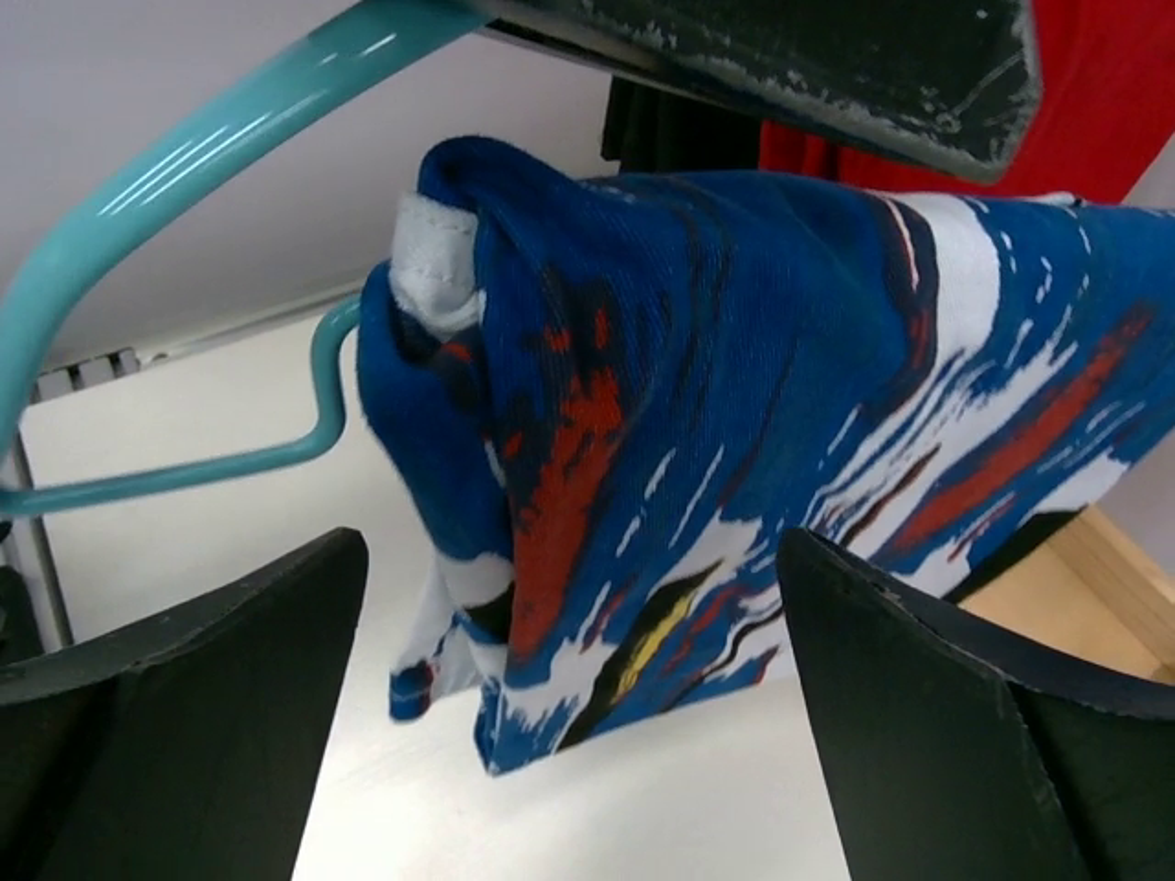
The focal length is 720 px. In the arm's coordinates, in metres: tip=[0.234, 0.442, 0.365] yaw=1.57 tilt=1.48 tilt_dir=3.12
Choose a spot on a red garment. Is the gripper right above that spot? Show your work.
Red garment: pixel (1104, 123)
Spot straight below the gripper: (569, 544)
Offset right in the image ≈ 0.251 m
Offset up in the image ≈ 0.243 m
Image right, in the arm's axes = (cos(yaw), sin(yaw)) = (cos(1.57), sin(1.57)) = (0.001, 1.000)
Image up, in the arm's axes = (-sin(yaw), cos(yaw)) = (-1.000, 0.001)
Move = offset right × image right + offset up × image up = 0.251 × (0.001, 1.000) + 0.243 × (-1.000, 0.001) = (-0.243, 0.251) m
Goal = tip + move = (0.234, 0.442) + (-0.243, 0.251) = (-0.009, 0.693) m
Distance to move = √((-0.243)² + 0.251²) = 0.349 m
Lined up (within 0.02 m)? 0.349 ≥ 0.02, so no
